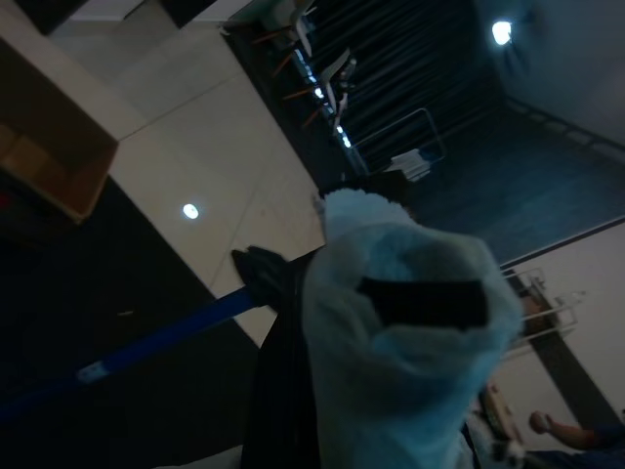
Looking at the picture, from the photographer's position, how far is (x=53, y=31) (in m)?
1.273

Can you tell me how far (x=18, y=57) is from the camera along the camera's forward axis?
2.641 ft

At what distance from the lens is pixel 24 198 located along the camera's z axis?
2.207 feet

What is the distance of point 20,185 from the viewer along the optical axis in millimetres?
648

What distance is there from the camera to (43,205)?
0.685 m
